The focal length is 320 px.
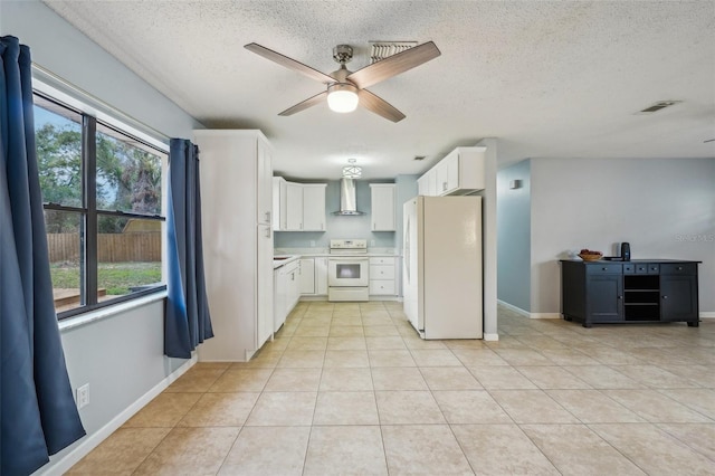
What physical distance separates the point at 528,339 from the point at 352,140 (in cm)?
327

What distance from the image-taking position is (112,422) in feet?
6.79

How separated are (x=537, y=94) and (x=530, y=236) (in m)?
2.78

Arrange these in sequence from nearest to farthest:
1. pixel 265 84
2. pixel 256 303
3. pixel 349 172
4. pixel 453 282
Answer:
1. pixel 265 84
2. pixel 256 303
3. pixel 453 282
4. pixel 349 172

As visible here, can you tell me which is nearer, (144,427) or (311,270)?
(144,427)

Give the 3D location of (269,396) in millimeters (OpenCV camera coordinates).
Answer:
(-694, 1250, 2543)

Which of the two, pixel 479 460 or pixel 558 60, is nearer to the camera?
pixel 479 460

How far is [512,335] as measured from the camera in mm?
4086

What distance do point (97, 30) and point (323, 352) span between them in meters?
3.17

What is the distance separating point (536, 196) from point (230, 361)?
478 centimetres

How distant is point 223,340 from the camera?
326 centimetres

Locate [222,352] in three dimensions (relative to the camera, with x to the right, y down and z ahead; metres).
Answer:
(-1.37, 1.16, 3.27)

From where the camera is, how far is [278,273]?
4.22 meters

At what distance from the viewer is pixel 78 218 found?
1.98m

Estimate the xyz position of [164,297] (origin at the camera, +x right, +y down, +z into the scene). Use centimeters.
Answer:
(-161, 50, 269)

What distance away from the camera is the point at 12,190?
4.48 feet

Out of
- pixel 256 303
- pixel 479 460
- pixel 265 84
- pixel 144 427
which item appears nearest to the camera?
pixel 479 460

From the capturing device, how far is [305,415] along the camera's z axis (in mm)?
2262

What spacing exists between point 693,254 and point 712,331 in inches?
51.0

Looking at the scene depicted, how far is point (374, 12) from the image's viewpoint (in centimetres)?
171

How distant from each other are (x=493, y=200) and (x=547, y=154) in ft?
5.24

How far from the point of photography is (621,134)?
3.79 m

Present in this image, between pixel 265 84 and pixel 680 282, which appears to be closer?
pixel 265 84
